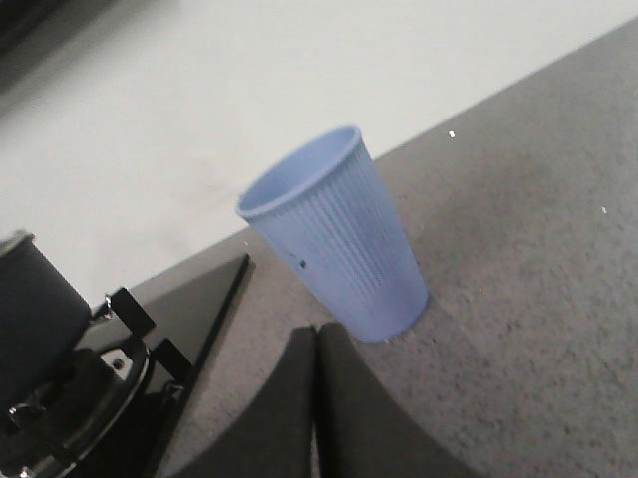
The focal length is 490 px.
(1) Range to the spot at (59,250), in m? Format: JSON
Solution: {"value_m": 0.668}
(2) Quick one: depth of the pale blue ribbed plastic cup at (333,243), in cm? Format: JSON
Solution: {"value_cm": 25.4}
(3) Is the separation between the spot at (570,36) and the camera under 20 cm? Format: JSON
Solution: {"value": false}
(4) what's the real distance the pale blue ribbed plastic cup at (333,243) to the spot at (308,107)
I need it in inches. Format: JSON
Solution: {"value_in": 13.2}
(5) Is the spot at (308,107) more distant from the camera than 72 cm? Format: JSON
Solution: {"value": false}
